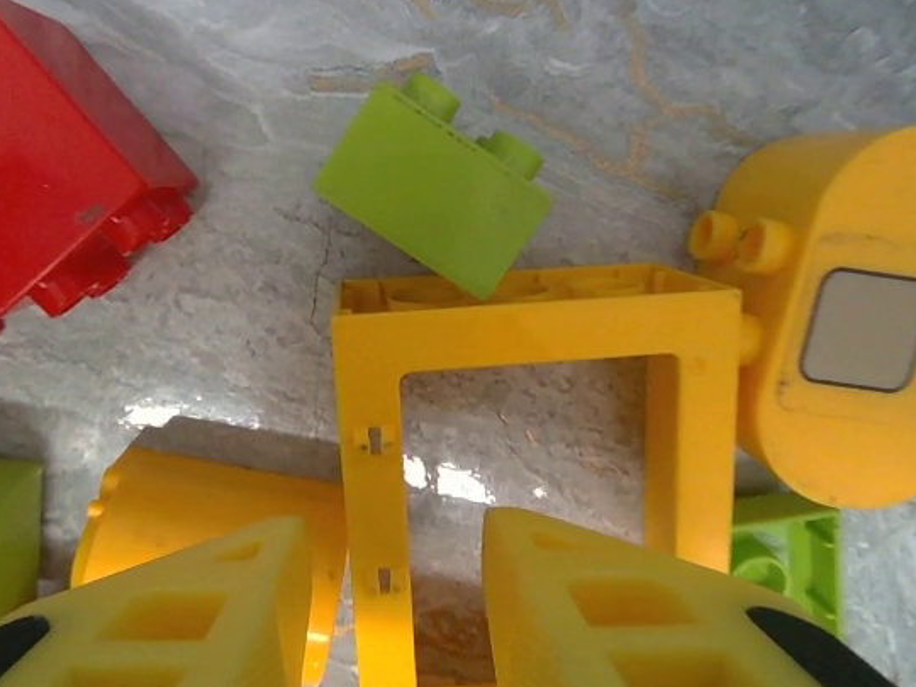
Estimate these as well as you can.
Suppose someone mistakenly exchanged the positions of the yellow rounded plastic block seen at (847, 343) and the lime-green studded plastic brick seen at (438, 199). Would the yellow rounded plastic block seen at (847, 343) end up on the left or right of the lime-green studded plastic brick seen at (438, 199) from this camera's view?

Left.

When shrinking the frame from the left edge only, which survives the crop longest, the yellow rounded plastic block seen at (847, 343) or the lime-green studded plastic brick seen at (438, 199)?

The yellow rounded plastic block.

When a scanner sweeps this picture from top to bottom, does it reach the yellow rounded plastic block seen at (847, 343) earlier than the lime-green studded plastic brick seen at (438, 199)?

No.

